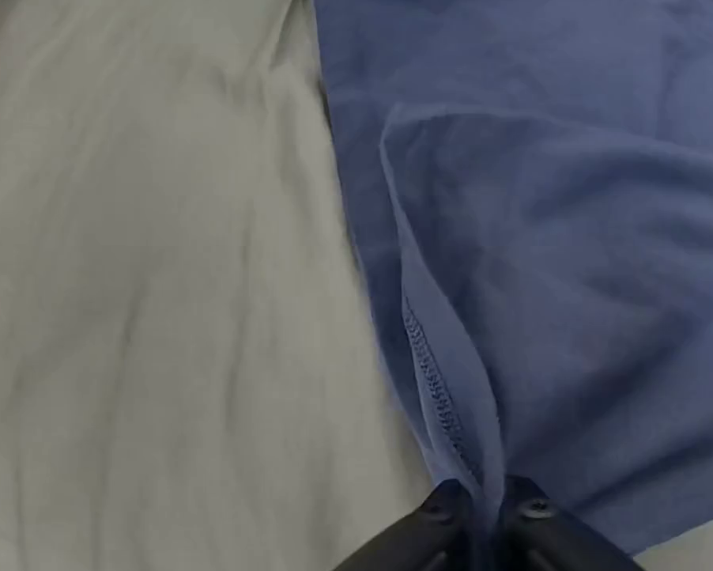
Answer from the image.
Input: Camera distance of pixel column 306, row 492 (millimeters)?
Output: about 145 mm
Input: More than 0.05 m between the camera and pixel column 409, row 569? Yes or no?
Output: yes
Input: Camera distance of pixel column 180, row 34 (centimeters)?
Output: about 24.1 cm
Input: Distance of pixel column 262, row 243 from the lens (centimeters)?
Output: about 17.9 cm
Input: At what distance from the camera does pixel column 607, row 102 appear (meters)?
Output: about 0.165 m
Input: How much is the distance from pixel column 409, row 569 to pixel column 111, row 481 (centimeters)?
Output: about 14.3 cm
